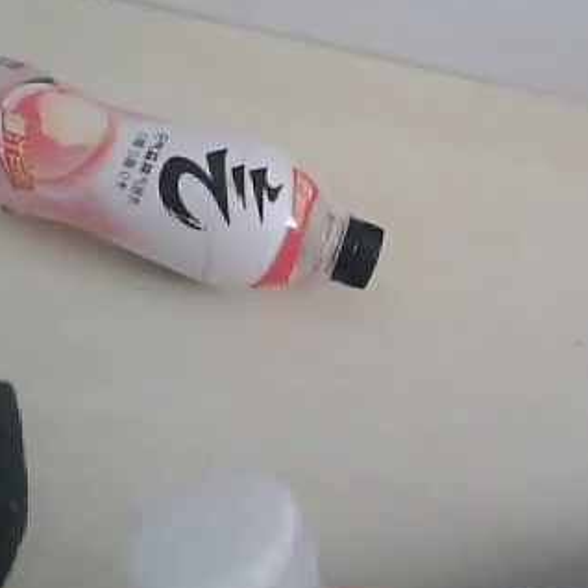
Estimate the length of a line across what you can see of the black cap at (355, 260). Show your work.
True size ≈ 3.0 cm
Opposite edges: (347, 285), (369, 222)
Size in pixels = sqrt((369 - 347)^2 + (285 - 222)^2) = 67 px
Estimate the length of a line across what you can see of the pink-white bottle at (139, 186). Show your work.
True size ≈ 5.6 cm
Opposite edges: (120, 244), (162, 121)
Size in pixels = sqrt((162 - 120)^2 + (244 - 121)^2) = 130 px
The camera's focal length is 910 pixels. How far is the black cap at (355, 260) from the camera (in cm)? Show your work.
Distance = focal length * true size / size in pixels = 910 * 3.0 / 67 = 40.7 cm
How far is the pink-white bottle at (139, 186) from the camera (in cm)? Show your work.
Distance = focal length * true size / size in pixels = 910 * 5.6 / 130 = 39.2 cm
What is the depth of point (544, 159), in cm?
50.1
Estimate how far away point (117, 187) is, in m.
0.384
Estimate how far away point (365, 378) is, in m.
0.426
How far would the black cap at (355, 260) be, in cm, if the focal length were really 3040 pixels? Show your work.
Distance = focal length * true size / size in pixels = 3040 * 3.0 / 67 = 136.1 cm
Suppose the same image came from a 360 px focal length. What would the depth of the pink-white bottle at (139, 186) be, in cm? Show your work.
Distance = focal length * true size / size in pixels = 360 * 5.6 / 130 = 15.5 cm
